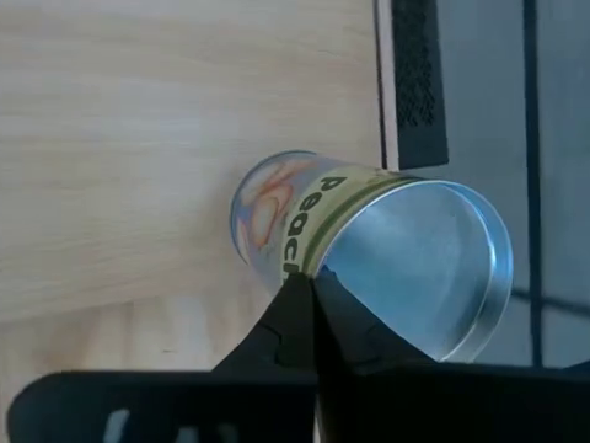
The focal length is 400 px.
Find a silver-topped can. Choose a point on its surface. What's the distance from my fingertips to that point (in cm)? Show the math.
Where the fingertips would meet: at (301, 291), depth ≈ 10.9 cm
Silver-topped can: at (401, 231), depth ≈ 13.5 cm
Forward = object depth - fingertip depth = 13.5 - 10.9 = 2.6 cm
Right of the fingertips ≈ 3.6 cm
Down from the fingertips ≈ -1.6 cm
Straight-line distance = sqrt(forward^2 + right^2 + down^2) = sqrt(2.6^2 + 3.6^2 + (-1.6)^2) = 4.7 cm
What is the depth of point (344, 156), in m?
0.217
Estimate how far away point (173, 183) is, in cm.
18.7
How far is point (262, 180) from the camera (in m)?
0.177
